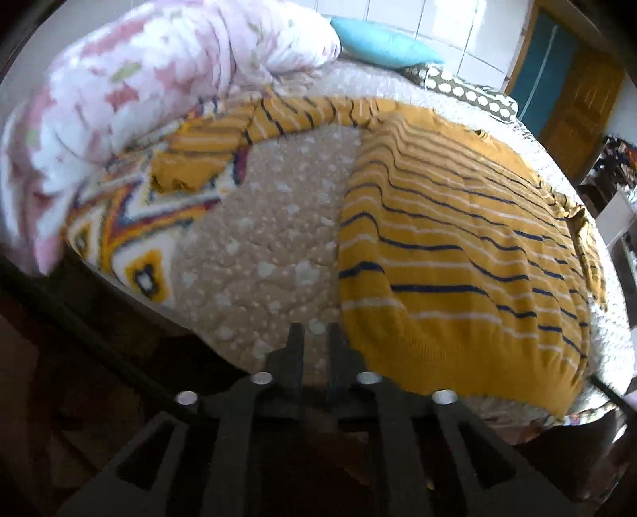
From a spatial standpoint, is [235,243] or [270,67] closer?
[235,243]

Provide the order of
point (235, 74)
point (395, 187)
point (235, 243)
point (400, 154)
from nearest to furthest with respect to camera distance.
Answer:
point (235, 243) → point (395, 187) → point (400, 154) → point (235, 74)

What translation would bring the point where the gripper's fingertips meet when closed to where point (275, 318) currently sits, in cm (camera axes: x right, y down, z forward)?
(-2.7, -0.1, 2.1)

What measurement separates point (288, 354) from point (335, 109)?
1.075 ft

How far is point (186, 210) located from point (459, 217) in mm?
269

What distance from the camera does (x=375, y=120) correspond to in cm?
31.5

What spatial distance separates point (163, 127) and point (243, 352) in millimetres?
384

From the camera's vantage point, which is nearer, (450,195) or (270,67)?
(450,195)

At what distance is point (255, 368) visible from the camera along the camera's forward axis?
0.143 metres

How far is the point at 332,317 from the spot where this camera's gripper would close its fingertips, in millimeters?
27

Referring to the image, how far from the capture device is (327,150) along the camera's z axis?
273mm

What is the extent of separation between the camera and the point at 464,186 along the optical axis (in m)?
0.258

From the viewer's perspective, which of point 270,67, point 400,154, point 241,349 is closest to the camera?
point 241,349

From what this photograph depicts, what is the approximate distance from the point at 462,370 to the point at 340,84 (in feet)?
1.991

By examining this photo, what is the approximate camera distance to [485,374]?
134 millimetres

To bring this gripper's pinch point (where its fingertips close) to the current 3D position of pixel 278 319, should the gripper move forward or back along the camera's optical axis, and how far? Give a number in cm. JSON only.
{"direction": "forward", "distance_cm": 2.1}

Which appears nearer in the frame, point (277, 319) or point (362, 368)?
point (362, 368)

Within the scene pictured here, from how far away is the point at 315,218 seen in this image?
0.195m

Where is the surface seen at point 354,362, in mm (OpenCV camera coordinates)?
(14, 37, 89)

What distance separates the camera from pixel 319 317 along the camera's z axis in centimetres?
15.5

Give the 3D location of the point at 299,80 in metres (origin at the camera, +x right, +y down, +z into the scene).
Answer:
(-0.045, -0.473, 0.489)

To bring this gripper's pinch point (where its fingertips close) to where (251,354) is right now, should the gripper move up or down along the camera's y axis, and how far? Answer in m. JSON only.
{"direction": "down", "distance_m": 0.021}

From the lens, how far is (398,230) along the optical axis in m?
0.194

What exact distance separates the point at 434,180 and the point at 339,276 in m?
0.190

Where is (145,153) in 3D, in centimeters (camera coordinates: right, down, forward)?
(-25.0, -16.5, 26.4)

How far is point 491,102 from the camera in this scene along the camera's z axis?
1.814 ft

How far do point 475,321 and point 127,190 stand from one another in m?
0.353
